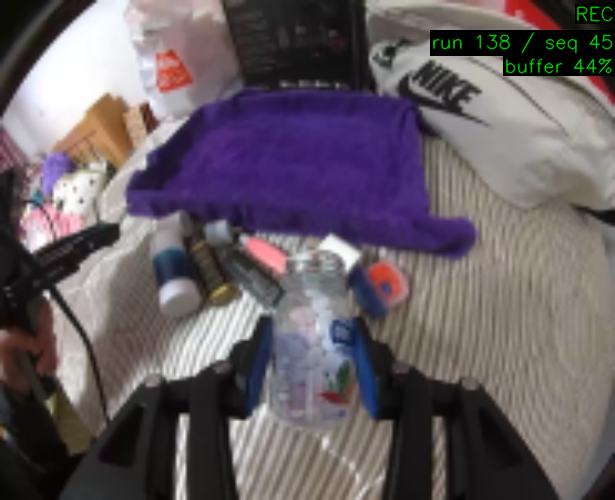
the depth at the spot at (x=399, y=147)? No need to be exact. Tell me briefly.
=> Depth: 22 cm.
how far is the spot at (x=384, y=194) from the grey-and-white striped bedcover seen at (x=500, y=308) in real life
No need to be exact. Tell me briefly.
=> Roughly 14 cm in a straight line.
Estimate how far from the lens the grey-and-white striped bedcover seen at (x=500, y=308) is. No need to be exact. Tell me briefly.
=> Roughly 15 cm.
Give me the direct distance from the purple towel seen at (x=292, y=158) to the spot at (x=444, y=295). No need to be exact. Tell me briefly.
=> Somewhere around 20 cm.
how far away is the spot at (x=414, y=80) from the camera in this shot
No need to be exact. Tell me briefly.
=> That's 20 cm.
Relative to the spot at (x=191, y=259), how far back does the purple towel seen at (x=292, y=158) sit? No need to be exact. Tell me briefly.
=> Around 5 cm, I think.
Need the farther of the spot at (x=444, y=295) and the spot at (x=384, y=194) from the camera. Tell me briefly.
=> The spot at (x=384, y=194), by depth.
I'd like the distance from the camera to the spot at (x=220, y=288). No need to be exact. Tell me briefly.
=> It's 17 cm away.
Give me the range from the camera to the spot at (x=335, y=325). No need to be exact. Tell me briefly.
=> About 10 cm.
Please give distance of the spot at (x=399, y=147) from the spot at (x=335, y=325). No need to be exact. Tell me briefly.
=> Somewhere around 21 cm.
